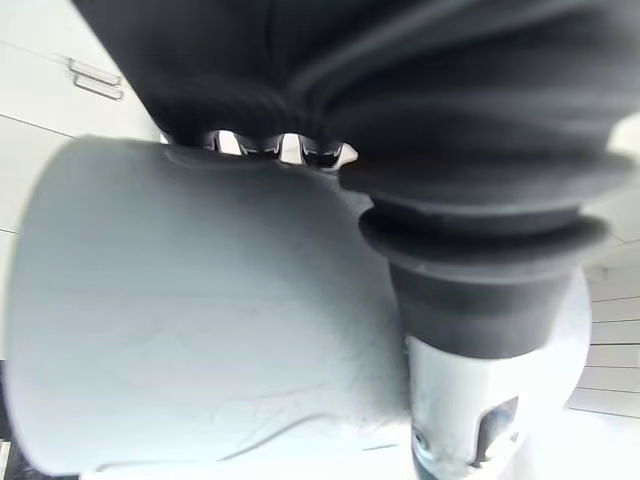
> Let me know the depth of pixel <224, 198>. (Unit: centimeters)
8.3 cm.
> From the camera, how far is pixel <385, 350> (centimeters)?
8.1 cm.
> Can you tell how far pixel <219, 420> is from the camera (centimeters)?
7.3 cm.
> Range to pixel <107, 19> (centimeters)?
6.0 cm.
